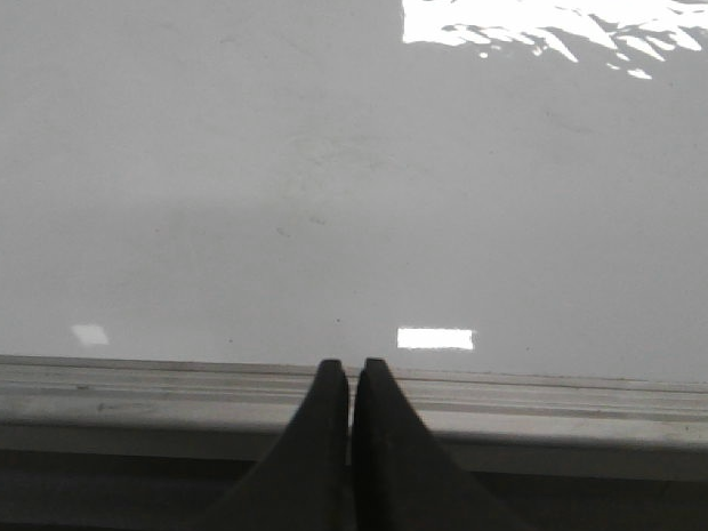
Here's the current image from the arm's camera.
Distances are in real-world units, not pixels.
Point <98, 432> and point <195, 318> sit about 2 inches from each other.
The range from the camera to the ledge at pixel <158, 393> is 7 inches.
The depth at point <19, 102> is 8 inches.
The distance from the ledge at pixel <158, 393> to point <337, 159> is 4 inches.
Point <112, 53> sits 8 inches from the camera.
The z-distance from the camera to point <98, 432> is 7 inches.
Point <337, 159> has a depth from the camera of 8 inches.
